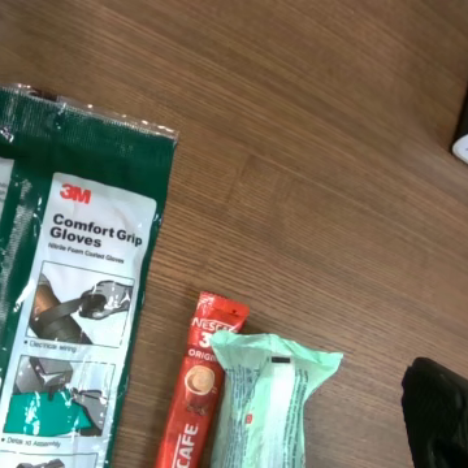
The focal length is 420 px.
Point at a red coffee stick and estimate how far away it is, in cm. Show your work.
Position in the image: (220, 312)
Endpoints: (178, 378), (220, 392)
Size in the image = sqrt((220 - 178)^2 + (392 - 378)^2) = 44 px
True size: about 2.6 cm
Distance from the camera = focal length * true size / size in the image = 420 * 2.6 / 44 = 24.8 cm
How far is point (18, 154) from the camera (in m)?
0.22
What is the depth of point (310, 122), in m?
0.29
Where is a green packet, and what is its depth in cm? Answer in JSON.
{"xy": [21, 207], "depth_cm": 21.2}
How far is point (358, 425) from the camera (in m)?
0.29
